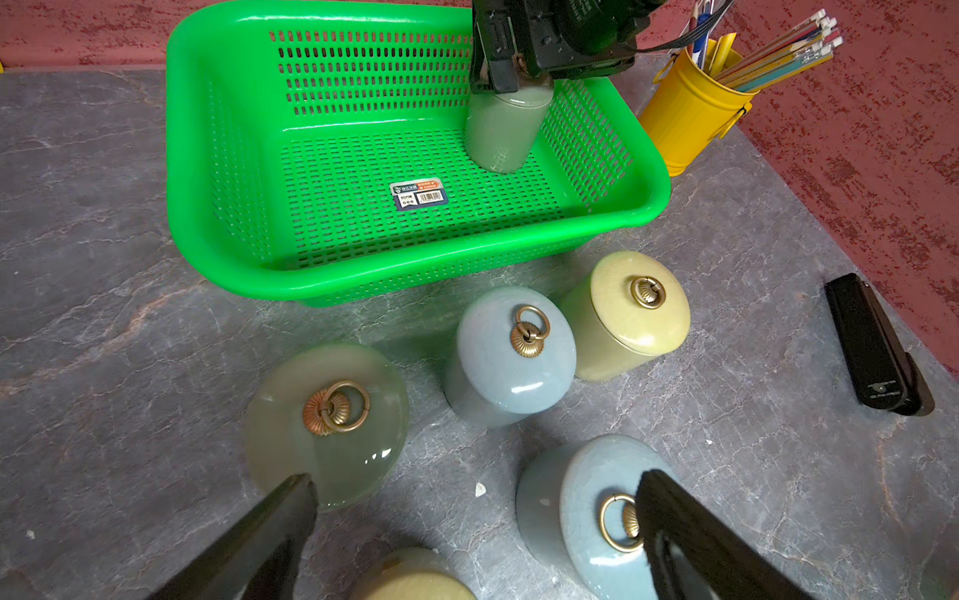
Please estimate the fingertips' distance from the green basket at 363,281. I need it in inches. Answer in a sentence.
From the fingertips, the distance to the green basket at 363,281 comes to 5.4 inches.
